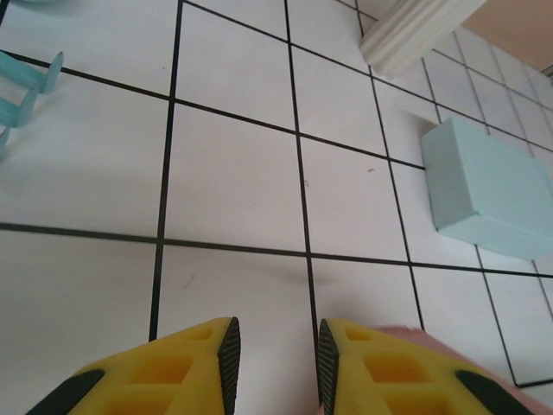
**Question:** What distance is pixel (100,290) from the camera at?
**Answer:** 16.9 cm

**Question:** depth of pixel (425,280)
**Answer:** 28.3 cm

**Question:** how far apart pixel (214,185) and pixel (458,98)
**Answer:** 37.0 cm

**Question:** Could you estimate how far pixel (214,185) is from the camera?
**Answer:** 22.2 cm

